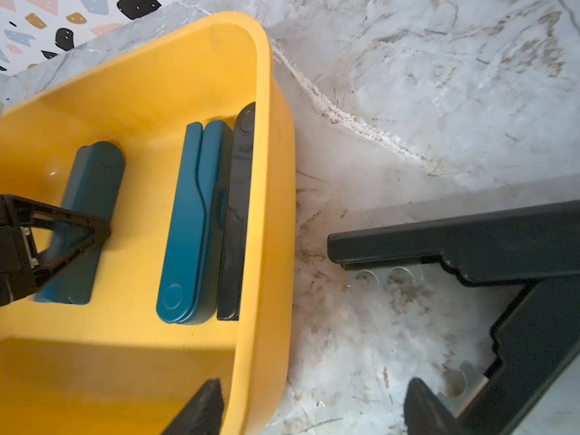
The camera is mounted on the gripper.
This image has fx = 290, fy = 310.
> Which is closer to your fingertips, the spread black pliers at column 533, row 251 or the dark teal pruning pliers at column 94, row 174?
Looks like the spread black pliers.
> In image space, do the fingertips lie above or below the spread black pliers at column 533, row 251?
In the picture, the fingertips are below the spread black pliers at column 533, row 251.
